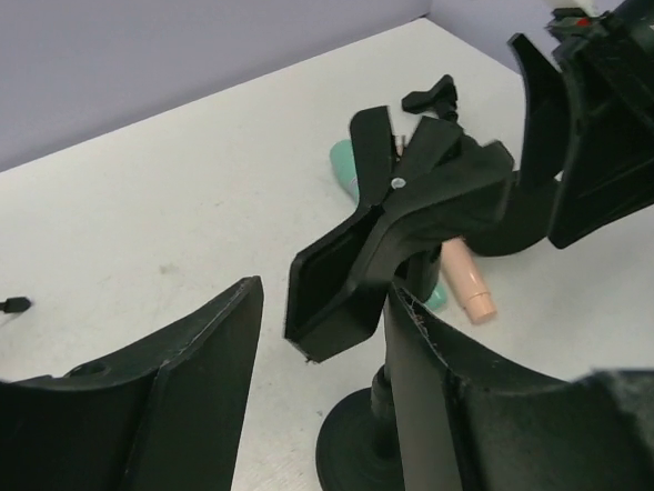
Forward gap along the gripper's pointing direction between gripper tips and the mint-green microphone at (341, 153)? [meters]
0.335 m.
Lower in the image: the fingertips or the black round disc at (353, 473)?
The black round disc at (353, 473).
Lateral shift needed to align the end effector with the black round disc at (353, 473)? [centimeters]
2.0 cm right.
